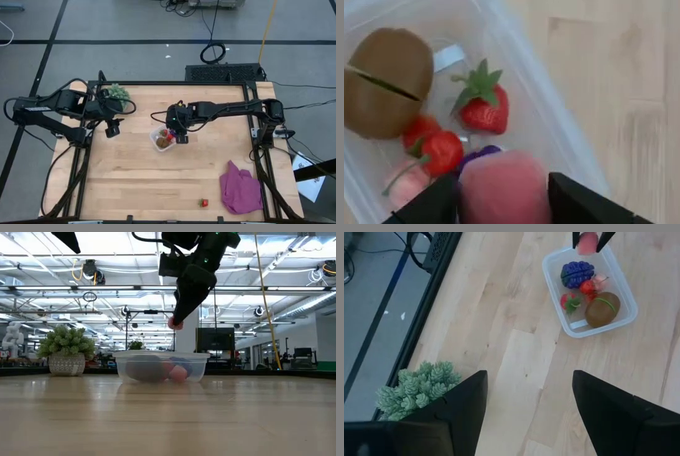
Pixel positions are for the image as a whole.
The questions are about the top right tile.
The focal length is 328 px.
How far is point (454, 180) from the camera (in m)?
0.10
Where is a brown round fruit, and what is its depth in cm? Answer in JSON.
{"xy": [384, 84], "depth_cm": 17.2}
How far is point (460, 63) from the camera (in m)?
0.23
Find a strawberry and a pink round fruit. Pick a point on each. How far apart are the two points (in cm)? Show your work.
Strawberry: at (484, 112), depth ~ 19.7 cm
Pink round fruit: at (504, 199), depth ~ 9.0 cm
Difference in the image plane ~ 3.0 cm
Depth difference = 19.7 - 9.0 = 10.7 cm
Straight-line distance = sqrt(difference in the image plane**2 + depth difference**2) = sqrt(3.0**2 + 10.7**2) = 11.1 cm
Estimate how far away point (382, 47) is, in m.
0.17
